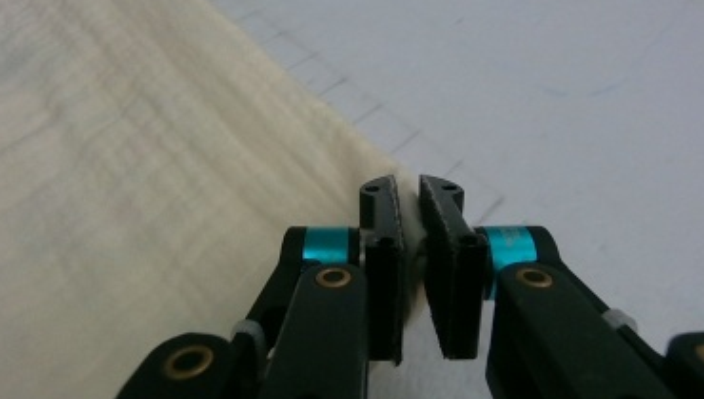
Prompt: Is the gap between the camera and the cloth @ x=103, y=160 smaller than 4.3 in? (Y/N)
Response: N.

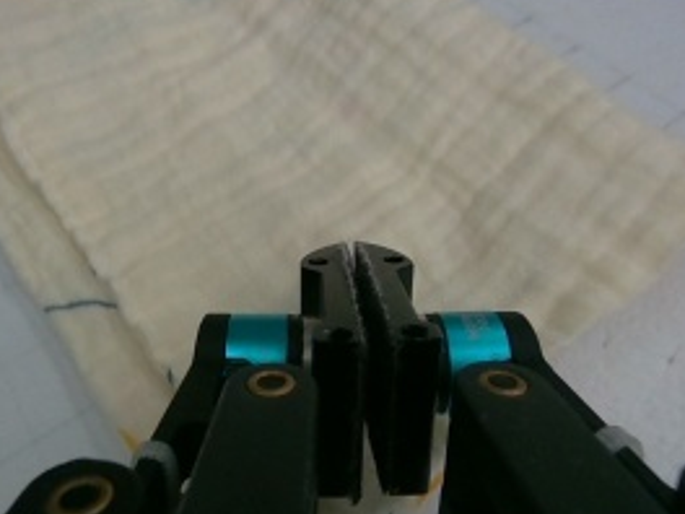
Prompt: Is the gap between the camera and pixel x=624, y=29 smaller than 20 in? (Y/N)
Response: Y.

